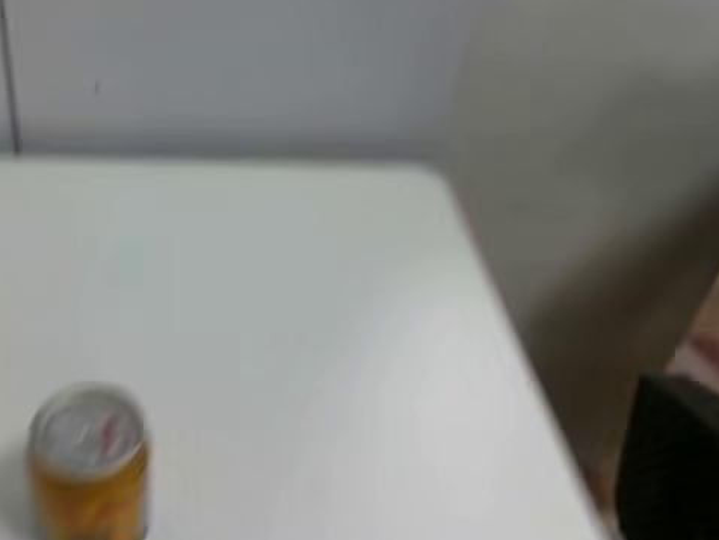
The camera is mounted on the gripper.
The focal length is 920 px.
How much more must the gripper move forward for its fingers to be level with the can in cm? Use a full sentence.
Answer:
In the gripper's forward direction, the gap from the tips to the can measures 29.7 cm.
What lateral offset separates the can from the gripper's fingertips in cm? Use a full sentence.
Answer:
Measured sideways from the fingers, the position of the can is 7.4 cm to the left.
